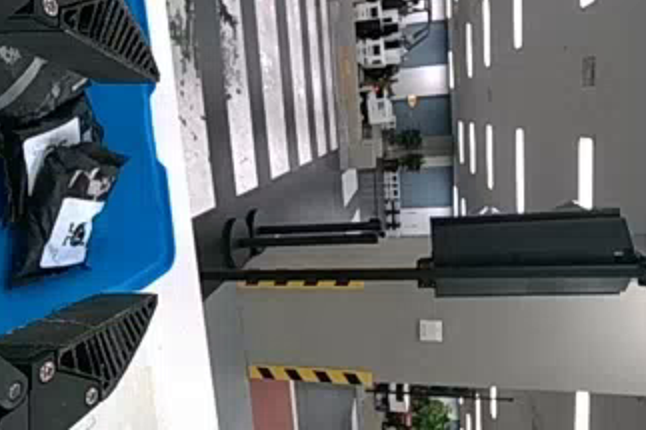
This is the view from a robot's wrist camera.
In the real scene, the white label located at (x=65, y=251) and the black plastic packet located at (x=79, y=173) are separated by 3 in, point to point.
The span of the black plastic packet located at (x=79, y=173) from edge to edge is 2 in.
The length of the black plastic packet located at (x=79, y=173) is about 5 in.
